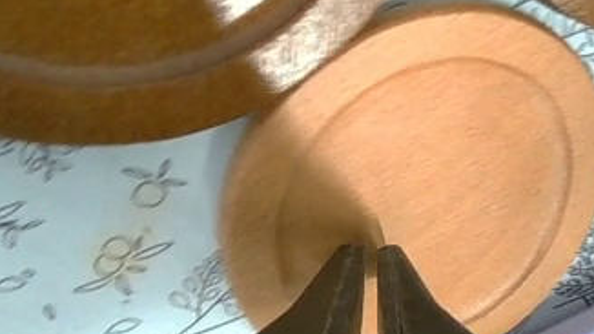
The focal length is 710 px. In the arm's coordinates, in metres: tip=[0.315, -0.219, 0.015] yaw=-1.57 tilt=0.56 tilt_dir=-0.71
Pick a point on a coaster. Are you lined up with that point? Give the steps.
Coaster: at (447, 139)
Where the gripper would land: (361, 251)
Gap right in the picture ≈ 0.018 m
Gap up in the picture ≈ 0.023 m
Picture right, in the arm's axes = (cos(yaw), sin(yaw)) = (cos(-1.57), sin(-1.57)) = (0.001, -1.000)
Picture up, in the arm's axes = (-sin(yaw), cos(yaw)) = (1.000, 0.001)
Move = gap right · picture right + gap up · picture up = 0.018 · (0.001, -1.000) + 0.023 · (1.000, 0.001) = (0.023, -0.018) m
Target = tip + move = (0.315, -0.219) + (0.023, -0.018) = (0.338, -0.237) m
Distance to move = √(0.023² + (-0.018)²) = 0.029 m
Lined up (within 0.02 m)? 0.029 ≥ 0.02, so no
